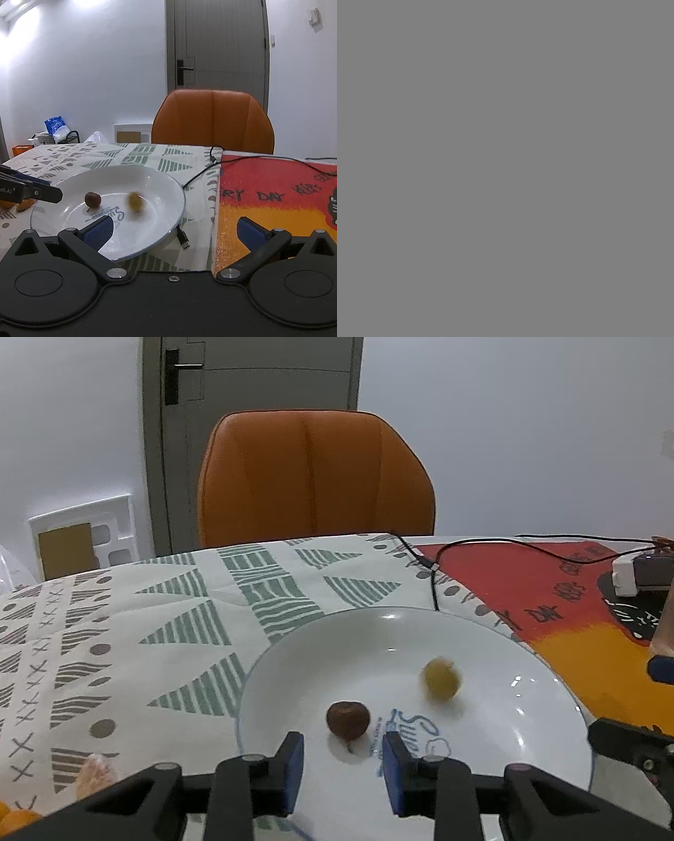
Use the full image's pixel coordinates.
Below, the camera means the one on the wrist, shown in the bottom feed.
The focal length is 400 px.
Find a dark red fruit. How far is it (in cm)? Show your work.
Pixel: (347, 718)
Opposite edges: (333, 703), (364, 735)
Apparent size = √((364 − 333)² + (735 − 703)²) = 45 px
Physical size ≈ 2.6 cm
Depth = focal length × physical size / apparent size = 400 × 2.6 / 45 = 23.1 cm
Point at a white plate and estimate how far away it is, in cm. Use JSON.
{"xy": [536, 674], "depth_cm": 25.3}
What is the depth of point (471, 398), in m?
0.94
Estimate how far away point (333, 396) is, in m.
1.44
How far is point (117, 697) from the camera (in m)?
0.24
